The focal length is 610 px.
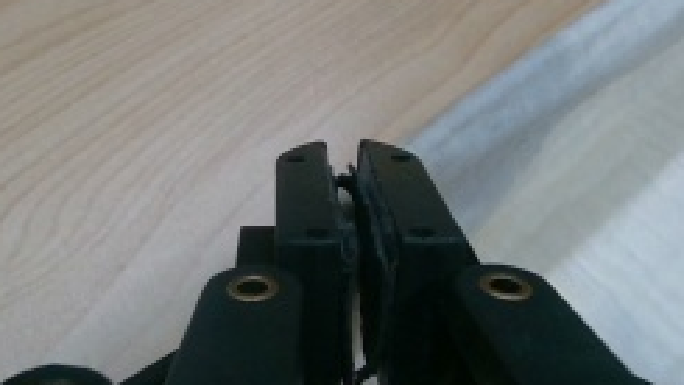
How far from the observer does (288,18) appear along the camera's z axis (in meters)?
0.216

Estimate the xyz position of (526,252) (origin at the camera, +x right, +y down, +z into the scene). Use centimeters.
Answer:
(5.4, 1.8, 18.2)

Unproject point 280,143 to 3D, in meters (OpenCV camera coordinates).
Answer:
(-0.020, -0.015, 0.190)

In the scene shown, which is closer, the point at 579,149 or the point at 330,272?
the point at 330,272

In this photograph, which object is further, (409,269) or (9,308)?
(9,308)

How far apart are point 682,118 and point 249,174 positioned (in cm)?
14.8

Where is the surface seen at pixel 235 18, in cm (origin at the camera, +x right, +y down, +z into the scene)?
(-3.8, -6.2, 21.4)

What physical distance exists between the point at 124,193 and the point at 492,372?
5.37 inches

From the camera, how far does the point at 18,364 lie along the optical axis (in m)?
0.147

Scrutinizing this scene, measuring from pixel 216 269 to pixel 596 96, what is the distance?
5.56 inches

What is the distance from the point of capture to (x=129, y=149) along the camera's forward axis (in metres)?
0.182

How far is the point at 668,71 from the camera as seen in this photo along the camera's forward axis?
0.737 ft

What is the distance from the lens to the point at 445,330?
0.270 feet

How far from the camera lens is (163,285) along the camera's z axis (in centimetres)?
16.2

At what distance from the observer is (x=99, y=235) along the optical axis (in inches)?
6.58

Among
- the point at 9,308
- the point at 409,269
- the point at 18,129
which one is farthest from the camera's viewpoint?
the point at 18,129

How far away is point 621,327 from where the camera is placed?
0.173 metres

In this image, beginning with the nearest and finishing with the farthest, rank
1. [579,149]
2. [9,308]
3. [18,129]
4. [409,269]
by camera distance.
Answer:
[409,269] < [9,308] < [18,129] < [579,149]

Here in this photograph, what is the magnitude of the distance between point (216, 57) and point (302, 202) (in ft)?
0.415

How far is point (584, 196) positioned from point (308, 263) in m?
0.137

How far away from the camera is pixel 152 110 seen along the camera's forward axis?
190 mm

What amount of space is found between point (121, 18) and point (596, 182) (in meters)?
0.168
